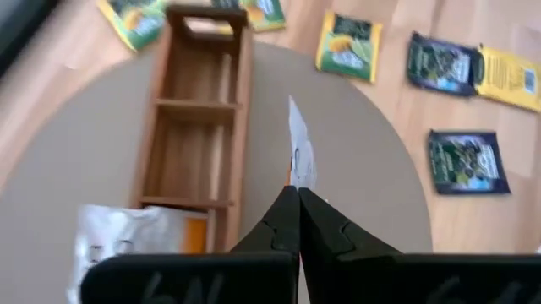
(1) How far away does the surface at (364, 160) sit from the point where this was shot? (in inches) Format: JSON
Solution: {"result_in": 10.4}
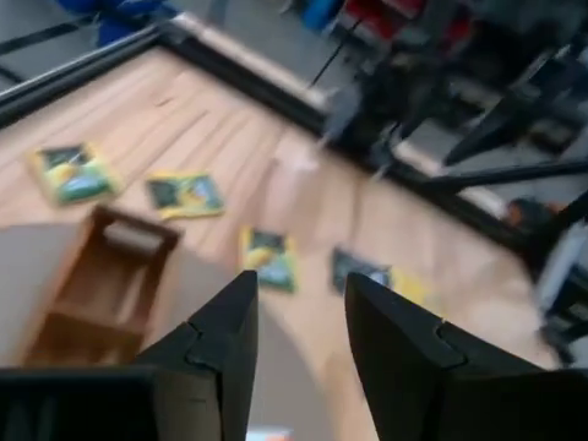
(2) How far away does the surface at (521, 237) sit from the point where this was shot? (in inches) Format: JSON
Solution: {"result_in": 28.7}
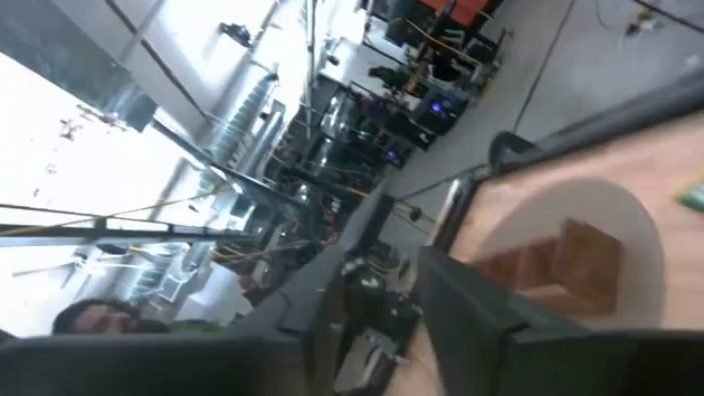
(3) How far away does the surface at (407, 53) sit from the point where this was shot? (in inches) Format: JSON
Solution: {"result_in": 181.7}
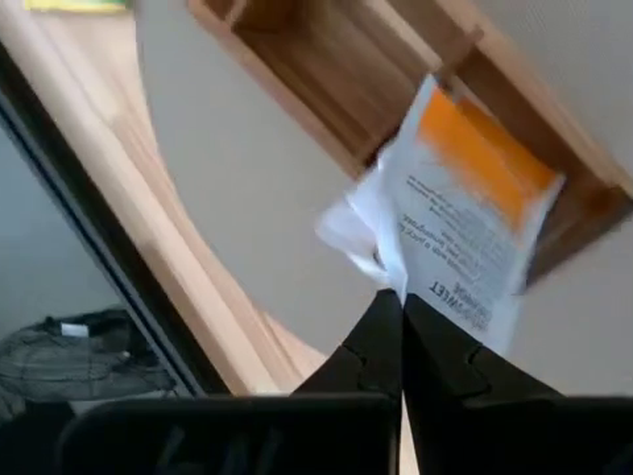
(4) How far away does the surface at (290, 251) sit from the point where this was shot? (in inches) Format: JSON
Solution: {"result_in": 10.5}
